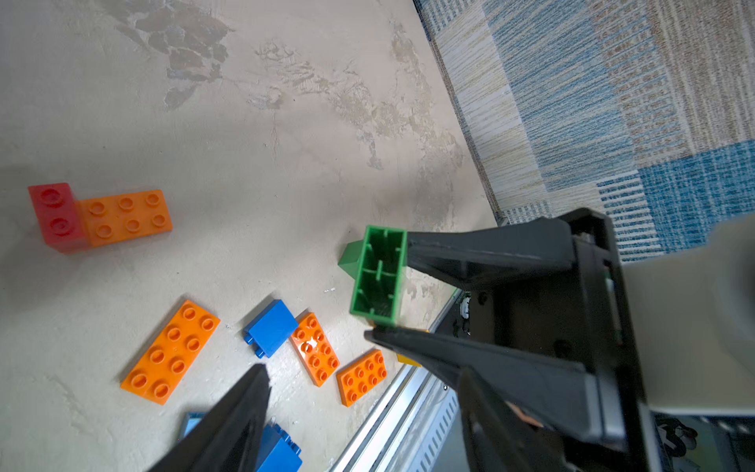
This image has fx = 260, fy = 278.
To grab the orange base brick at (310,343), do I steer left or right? Left.
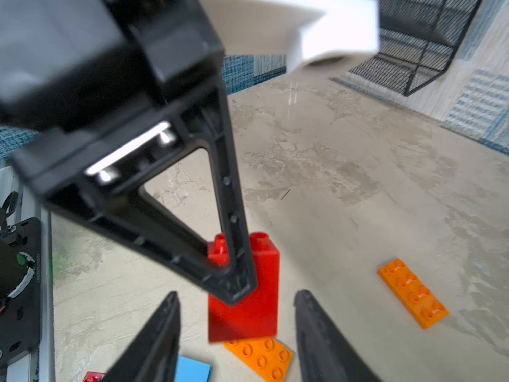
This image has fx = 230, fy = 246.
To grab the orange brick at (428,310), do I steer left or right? Right.
